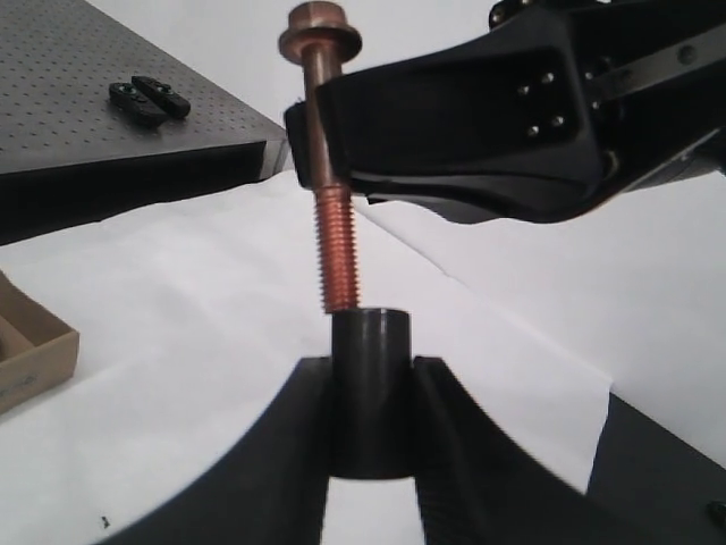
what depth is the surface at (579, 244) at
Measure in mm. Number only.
717
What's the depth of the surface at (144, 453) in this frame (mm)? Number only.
416
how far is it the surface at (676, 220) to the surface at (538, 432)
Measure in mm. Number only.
291
